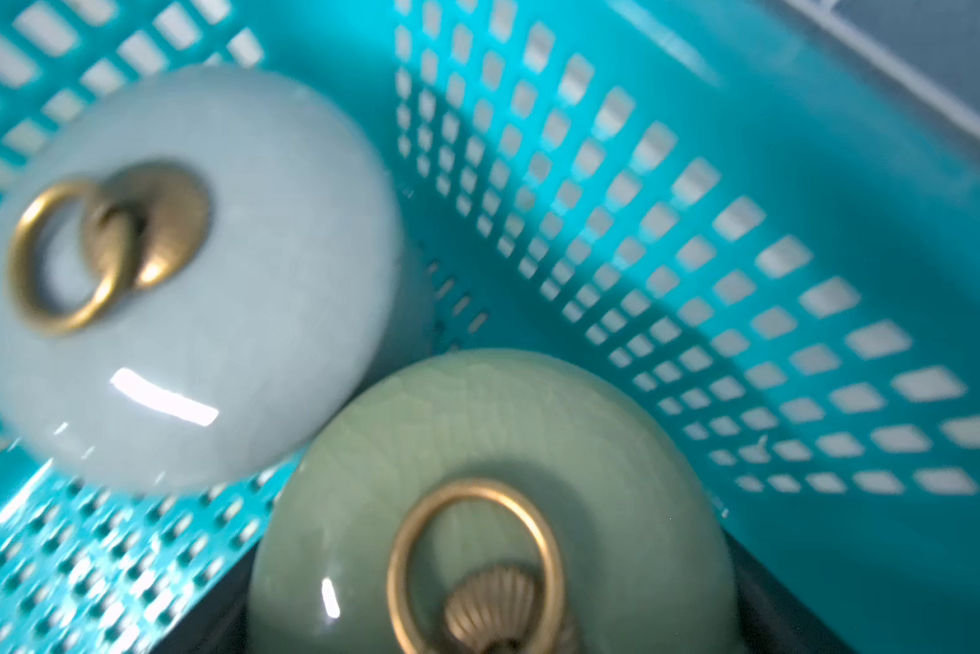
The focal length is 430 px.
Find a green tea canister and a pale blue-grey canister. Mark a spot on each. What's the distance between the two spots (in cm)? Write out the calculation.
Green tea canister: at (490, 453), depth ≈ 6.6 cm
Pale blue-grey canister: at (179, 286), depth ≈ 7.2 cm
Difference in the image plane ≈ 5.7 cm
Depth difference = 7.2 - 6.6 = 0.6 cm
Distance = sqrt(difference in the image plane^2 + depth difference^2) = sqrt(5.7^2 + 0.6^2) = 5.7 cm
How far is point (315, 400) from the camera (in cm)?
7.6
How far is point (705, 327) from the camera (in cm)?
11.4
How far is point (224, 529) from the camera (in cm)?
15.0
